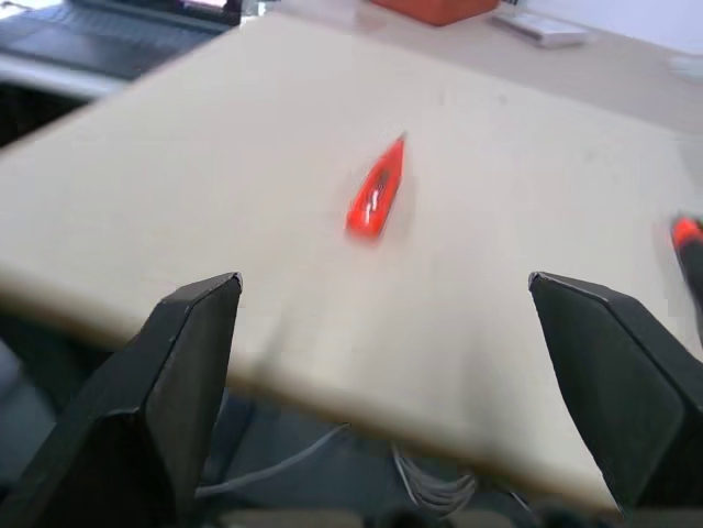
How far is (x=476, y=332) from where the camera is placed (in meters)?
0.180

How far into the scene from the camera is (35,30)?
2.079ft

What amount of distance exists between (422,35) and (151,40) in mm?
452

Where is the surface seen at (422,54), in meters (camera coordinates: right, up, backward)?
(0.068, 0.201, -0.415)

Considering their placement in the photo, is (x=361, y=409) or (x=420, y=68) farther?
(x=420, y=68)

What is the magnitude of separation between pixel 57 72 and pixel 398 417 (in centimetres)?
63.7

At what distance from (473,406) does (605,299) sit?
0.300ft

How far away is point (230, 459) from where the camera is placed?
84.3 centimetres

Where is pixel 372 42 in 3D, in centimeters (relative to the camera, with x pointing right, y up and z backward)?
(2.1, 21.3, -41.6)

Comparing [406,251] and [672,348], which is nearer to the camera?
[672,348]

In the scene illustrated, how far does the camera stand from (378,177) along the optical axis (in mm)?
227

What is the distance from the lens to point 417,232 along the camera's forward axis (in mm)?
220

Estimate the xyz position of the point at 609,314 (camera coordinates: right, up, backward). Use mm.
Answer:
(44, -8, -74)

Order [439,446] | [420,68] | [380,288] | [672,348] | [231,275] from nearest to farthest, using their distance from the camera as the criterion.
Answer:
[672,348] → [231,275] → [439,446] → [380,288] → [420,68]

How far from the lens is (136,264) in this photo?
0.575 ft

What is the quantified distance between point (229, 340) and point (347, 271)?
10.0 centimetres

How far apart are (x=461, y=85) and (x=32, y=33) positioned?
24.92 inches

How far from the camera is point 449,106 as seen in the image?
33.7 centimetres

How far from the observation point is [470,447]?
15.0cm

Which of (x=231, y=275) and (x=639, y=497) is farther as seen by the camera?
(x=231, y=275)

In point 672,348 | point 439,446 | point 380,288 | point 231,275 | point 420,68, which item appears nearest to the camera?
point 672,348

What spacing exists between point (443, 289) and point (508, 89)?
26.9cm

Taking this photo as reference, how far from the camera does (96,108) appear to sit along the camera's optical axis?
0.252m
